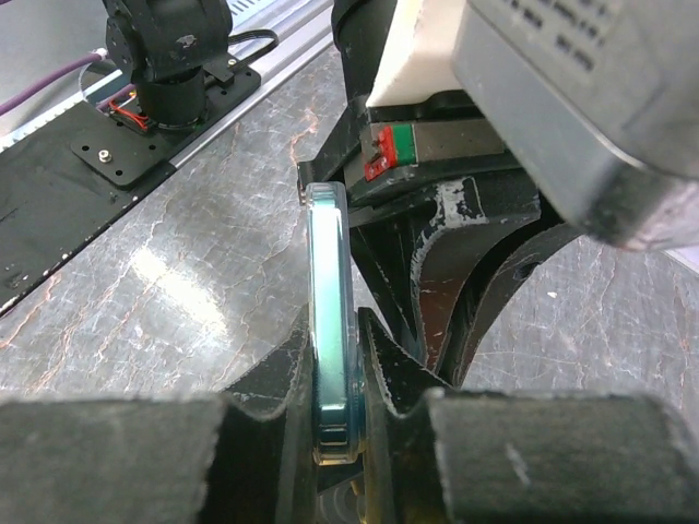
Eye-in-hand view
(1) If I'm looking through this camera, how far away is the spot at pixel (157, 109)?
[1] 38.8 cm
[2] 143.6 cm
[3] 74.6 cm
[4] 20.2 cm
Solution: [1] 38.8 cm
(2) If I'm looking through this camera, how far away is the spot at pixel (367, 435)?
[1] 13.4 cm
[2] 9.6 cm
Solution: [2] 9.6 cm
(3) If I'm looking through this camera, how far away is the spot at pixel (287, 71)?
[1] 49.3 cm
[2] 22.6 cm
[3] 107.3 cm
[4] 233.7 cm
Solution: [1] 49.3 cm
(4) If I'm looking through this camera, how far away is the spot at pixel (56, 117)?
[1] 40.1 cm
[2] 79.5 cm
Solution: [1] 40.1 cm
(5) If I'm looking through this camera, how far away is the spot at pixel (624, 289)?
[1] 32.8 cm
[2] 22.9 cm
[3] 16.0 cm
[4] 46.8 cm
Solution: [4] 46.8 cm
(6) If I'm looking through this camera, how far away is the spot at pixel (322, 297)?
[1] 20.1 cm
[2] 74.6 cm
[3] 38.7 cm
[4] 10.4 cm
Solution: [4] 10.4 cm
